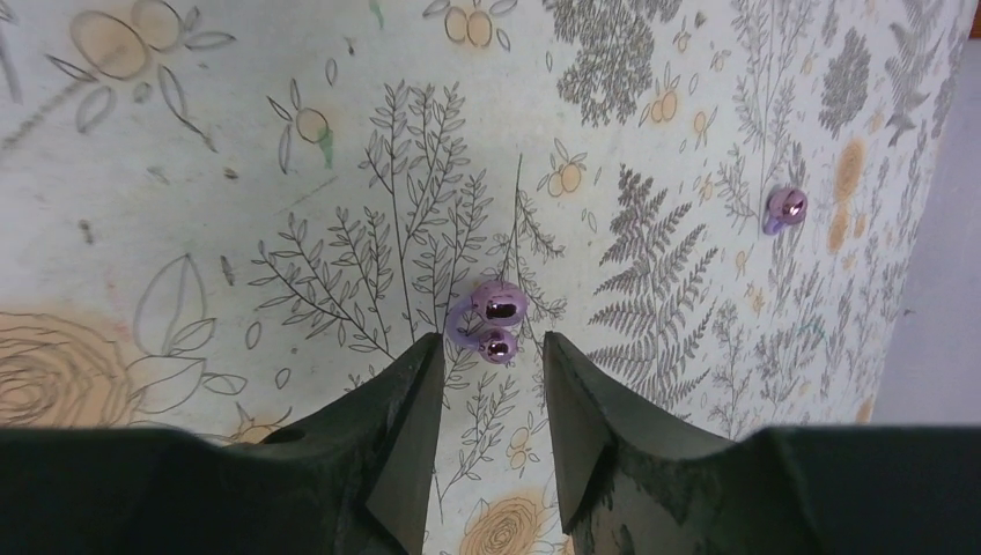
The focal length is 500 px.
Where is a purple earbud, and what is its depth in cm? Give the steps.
Location: (788, 199)
Edges: (783, 228), (790, 187)
Size in the image = sqrt((790 - 783)^2 + (228 - 187)^2) = 42 px
Actual size ≈ 2.2 cm
Depth = focal length * actual size / size in the image = 500 * 2.2 / 42 = 26.2 cm
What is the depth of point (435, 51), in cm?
14.2
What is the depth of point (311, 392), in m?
0.146
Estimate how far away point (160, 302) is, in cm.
11.8
